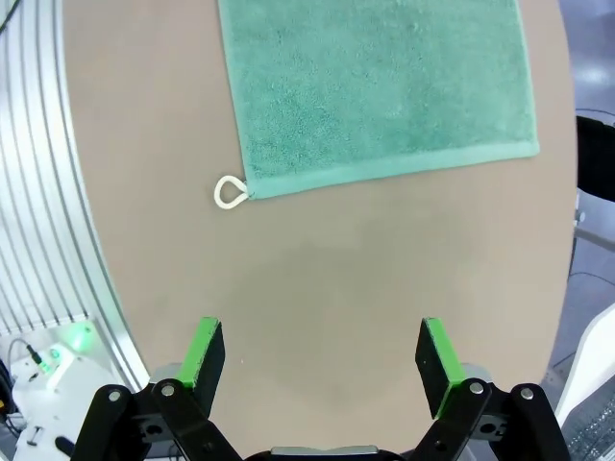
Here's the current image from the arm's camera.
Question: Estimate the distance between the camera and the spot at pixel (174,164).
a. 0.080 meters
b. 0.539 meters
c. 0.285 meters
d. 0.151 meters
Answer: c

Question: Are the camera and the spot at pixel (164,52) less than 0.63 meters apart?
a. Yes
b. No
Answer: a

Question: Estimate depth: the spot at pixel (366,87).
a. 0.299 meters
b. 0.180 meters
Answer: a

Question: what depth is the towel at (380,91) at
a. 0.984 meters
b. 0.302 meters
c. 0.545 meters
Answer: b

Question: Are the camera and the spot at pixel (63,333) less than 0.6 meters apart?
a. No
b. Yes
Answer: b

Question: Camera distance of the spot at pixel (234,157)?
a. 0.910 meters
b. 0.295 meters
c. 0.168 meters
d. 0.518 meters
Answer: b

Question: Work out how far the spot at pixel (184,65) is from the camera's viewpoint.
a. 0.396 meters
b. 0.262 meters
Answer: b

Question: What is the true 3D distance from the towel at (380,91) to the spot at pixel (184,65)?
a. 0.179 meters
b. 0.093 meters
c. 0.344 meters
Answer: a

